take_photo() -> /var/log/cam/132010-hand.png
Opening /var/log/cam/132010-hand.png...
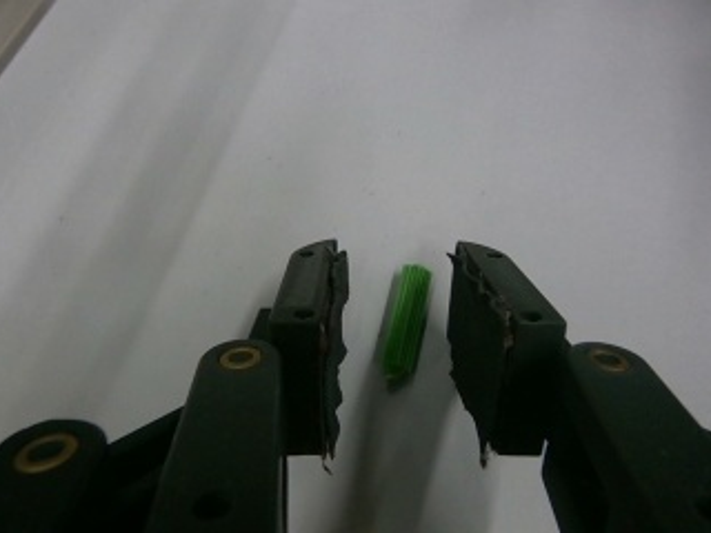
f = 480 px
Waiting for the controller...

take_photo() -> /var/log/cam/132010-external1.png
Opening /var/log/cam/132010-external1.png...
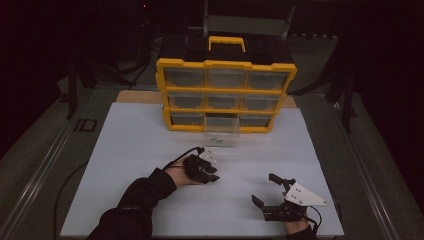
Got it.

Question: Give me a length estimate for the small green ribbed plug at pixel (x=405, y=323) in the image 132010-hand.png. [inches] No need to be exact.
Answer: 1 inch

